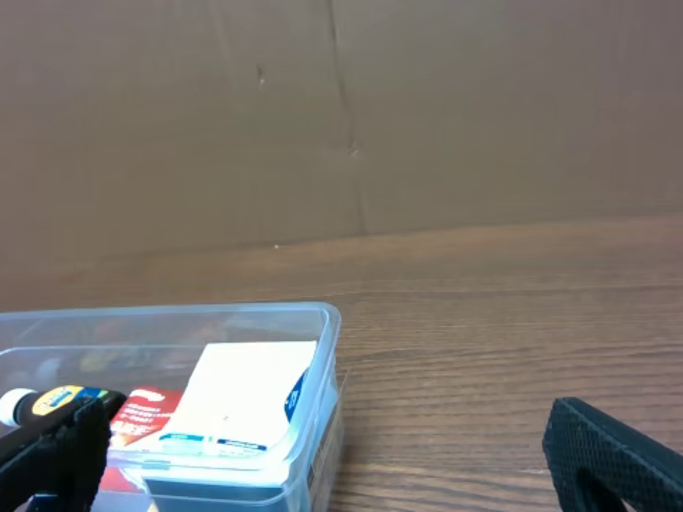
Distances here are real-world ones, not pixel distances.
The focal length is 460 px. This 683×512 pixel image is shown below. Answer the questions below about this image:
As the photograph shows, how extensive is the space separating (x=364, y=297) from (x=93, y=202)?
469 millimetres

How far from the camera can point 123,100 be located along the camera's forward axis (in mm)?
611

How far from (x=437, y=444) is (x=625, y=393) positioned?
0.138 meters

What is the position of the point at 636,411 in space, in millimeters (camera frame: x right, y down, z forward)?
(196, 104, 315)

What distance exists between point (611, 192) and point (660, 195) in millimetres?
55

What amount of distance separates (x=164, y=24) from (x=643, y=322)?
0.606 m

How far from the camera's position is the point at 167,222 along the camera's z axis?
0.687 metres

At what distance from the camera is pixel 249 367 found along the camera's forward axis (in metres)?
0.300

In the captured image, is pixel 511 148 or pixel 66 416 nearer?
pixel 66 416

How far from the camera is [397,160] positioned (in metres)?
0.591

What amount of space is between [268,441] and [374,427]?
112 millimetres

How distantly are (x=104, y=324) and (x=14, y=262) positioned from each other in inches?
22.50

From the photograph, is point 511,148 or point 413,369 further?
point 511,148

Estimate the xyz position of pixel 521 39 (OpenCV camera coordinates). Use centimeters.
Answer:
(19.6, -23.7, 50.9)

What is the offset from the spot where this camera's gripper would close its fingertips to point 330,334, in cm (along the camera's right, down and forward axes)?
(-0.2, 1.4, 19.0)

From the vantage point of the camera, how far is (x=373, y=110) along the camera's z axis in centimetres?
56.7

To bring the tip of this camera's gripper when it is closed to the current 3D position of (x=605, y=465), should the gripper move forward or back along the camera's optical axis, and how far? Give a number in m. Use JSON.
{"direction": "back", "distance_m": 0.017}

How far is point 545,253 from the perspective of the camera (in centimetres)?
52.5

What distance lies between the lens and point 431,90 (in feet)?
1.795

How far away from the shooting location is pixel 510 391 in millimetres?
349

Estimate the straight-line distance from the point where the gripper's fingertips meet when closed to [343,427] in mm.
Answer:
255

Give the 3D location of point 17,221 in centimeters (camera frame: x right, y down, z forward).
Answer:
(-53.6, -5.8, 73.3)

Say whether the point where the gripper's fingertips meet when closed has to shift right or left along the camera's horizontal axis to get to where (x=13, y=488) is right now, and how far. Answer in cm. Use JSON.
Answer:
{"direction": "left", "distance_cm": 4.4}

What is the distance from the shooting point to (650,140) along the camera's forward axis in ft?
1.756

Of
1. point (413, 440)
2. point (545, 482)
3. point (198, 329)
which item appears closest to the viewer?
point (545, 482)

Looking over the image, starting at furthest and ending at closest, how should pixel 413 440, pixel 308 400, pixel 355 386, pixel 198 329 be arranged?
pixel 355 386, pixel 198 329, pixel 413 440, pixel 308 400

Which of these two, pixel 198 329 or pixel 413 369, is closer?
pixel 198 329
